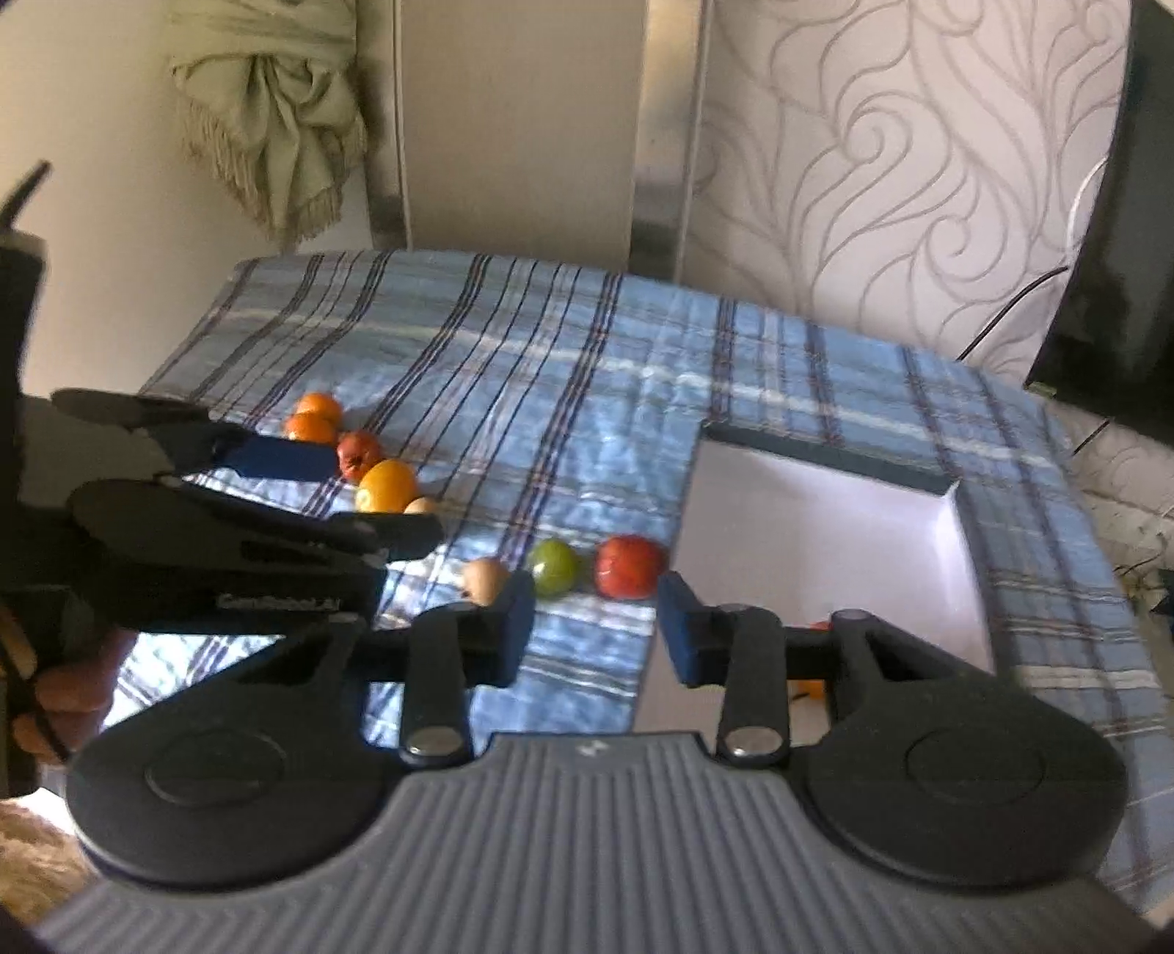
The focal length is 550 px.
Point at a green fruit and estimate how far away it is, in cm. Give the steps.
Pixel: (552, 561)
Edge pixels: (545, 540), (563, 592)
Size in the image = sqrt((563 - 545)^2 + (592 - 540)^2) = 55 px
Physical size ≈ 2.7 cm
Distance from the camera = focal length * physical size / size in the image = 550 * 2.7 / 55 = 27.0 cm
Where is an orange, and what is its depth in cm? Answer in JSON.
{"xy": [389, 488], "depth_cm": 28.3}
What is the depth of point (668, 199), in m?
0.522
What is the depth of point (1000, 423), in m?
0.401
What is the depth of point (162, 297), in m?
0.479
